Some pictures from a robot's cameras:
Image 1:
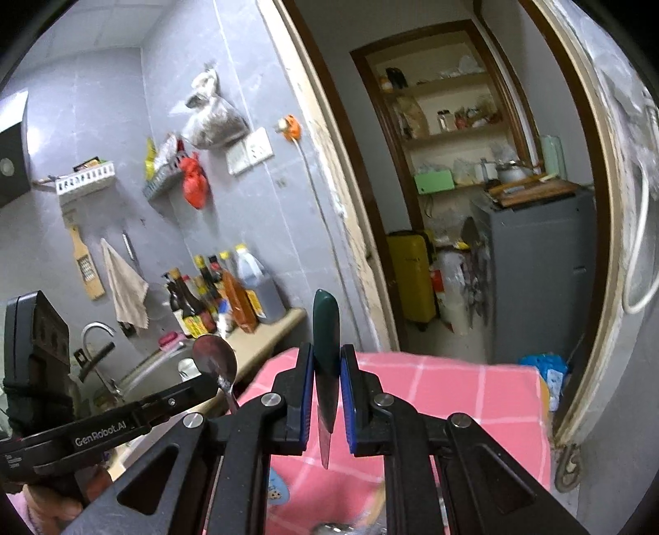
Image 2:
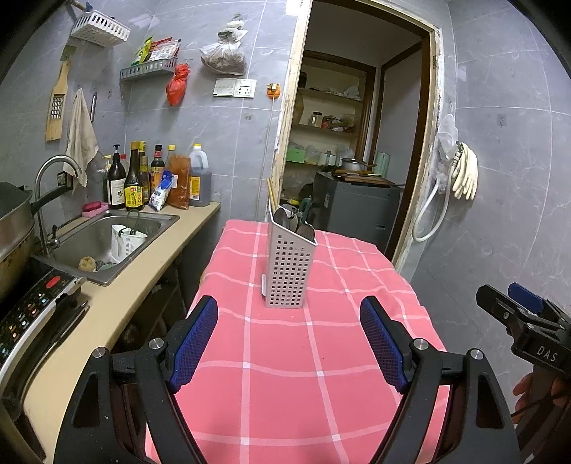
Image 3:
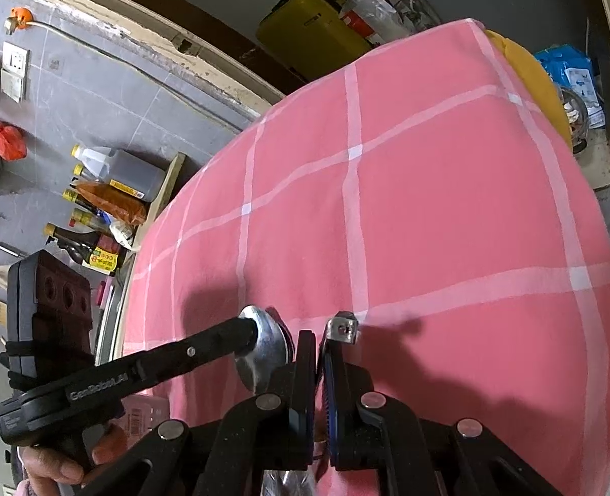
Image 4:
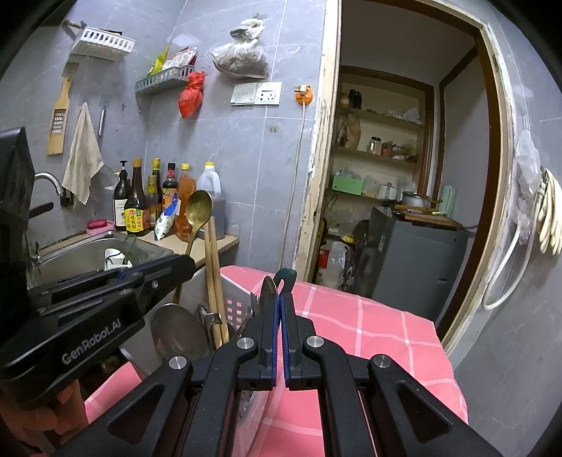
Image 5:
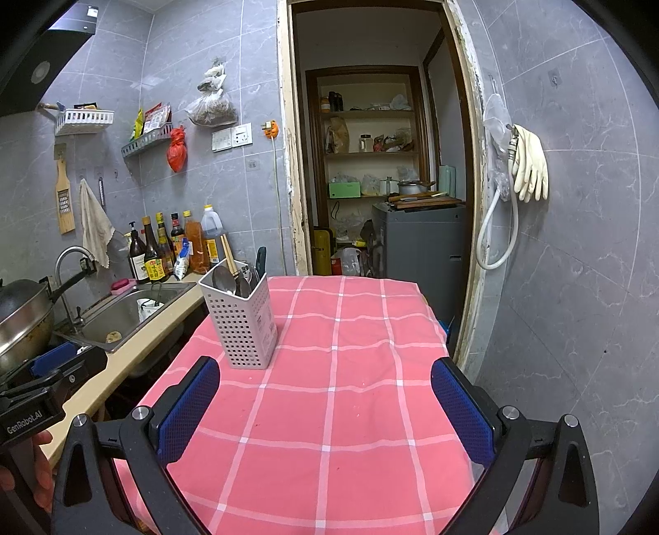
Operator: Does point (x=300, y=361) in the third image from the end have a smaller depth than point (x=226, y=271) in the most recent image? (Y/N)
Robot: Y
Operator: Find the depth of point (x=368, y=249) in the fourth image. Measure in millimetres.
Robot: 1293 millimeters
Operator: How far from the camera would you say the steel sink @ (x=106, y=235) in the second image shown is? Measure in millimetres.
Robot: 600 millimeters
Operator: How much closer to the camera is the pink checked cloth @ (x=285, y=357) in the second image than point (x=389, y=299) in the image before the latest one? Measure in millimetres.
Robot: 717 millimeters
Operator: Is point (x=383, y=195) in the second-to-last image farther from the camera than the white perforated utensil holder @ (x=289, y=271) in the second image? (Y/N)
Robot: Y
